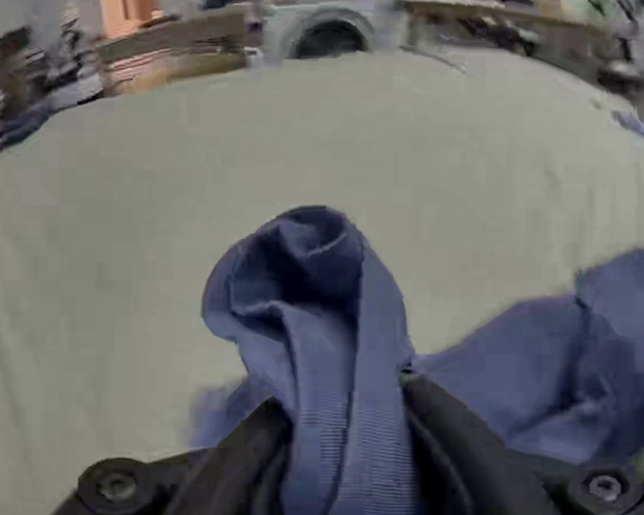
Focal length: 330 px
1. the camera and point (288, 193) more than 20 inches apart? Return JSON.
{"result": false}
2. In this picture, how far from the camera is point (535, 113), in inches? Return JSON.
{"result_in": 20.2}
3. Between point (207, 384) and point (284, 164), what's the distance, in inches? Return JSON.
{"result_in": 11.8}
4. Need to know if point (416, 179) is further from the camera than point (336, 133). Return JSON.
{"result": false}
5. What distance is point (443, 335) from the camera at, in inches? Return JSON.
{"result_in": 9.3}
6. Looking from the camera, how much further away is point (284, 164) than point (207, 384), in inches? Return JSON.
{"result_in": 8.0}
